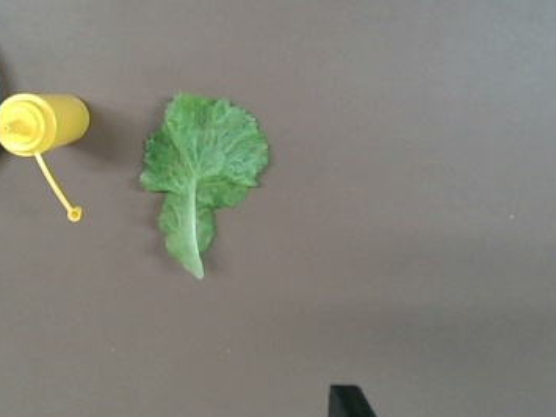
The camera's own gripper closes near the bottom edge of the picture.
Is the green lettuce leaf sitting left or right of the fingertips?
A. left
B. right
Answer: B. right
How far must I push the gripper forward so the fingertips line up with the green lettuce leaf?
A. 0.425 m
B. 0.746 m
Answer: A. 0.425 m
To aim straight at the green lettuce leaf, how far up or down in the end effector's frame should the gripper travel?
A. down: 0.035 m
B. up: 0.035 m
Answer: B. up: 0.035 m
